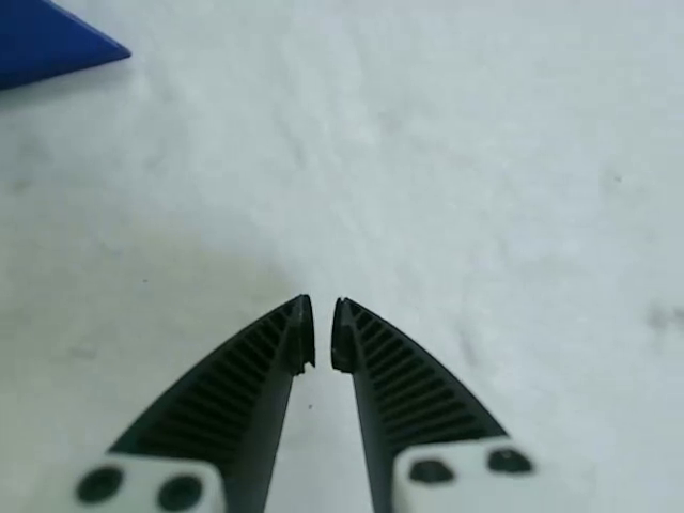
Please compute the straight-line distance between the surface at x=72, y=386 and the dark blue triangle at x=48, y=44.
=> 9.8 cm
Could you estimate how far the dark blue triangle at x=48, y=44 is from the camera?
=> 12.5 cm
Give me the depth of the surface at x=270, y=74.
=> 13.9 cm
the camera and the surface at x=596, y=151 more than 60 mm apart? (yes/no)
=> Yes
